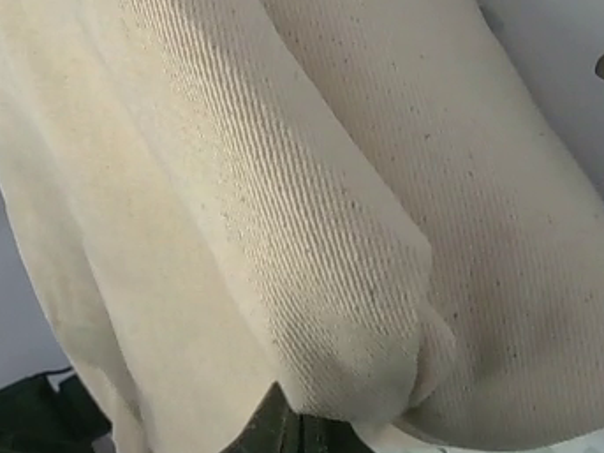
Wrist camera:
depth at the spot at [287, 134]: 4.4 inches
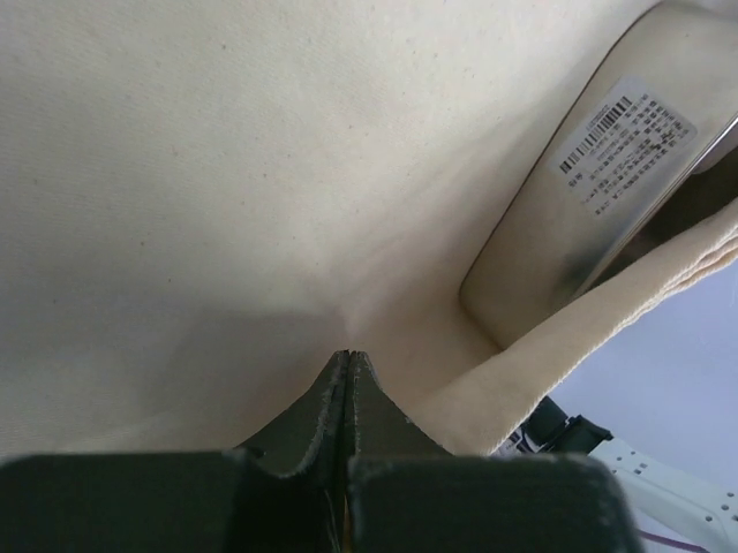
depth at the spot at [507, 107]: 5.2 inches
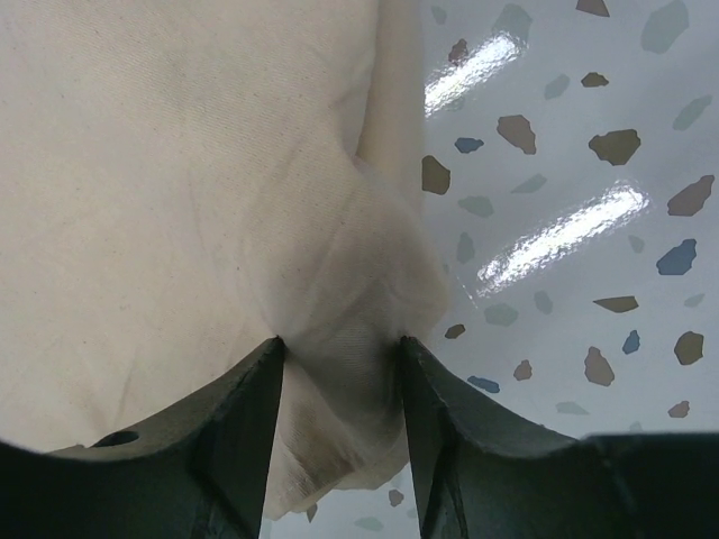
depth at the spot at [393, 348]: 6.0 inches
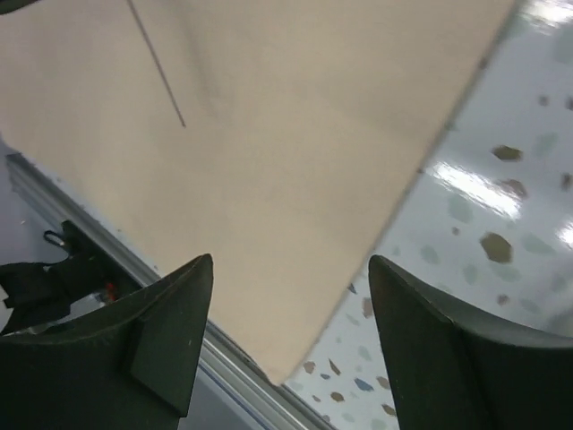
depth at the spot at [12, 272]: 17.8 inches
